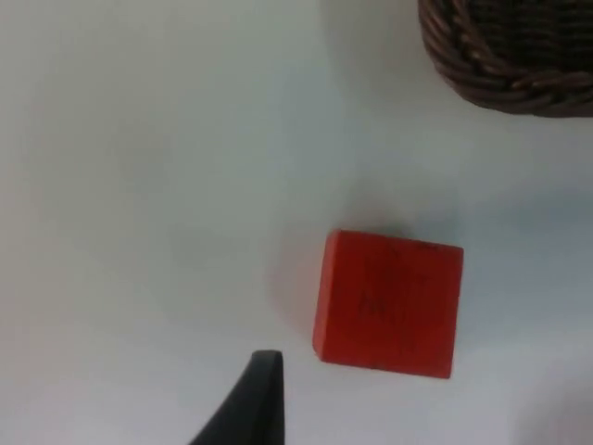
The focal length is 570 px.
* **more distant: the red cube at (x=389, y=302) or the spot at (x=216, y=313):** spot at (x=216, y=313)
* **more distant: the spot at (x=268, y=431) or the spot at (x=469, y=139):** spot at (x=469, y=139)
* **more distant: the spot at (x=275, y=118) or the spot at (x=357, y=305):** spot at (x=275, y=118)
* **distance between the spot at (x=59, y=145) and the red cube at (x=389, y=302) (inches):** 6.4
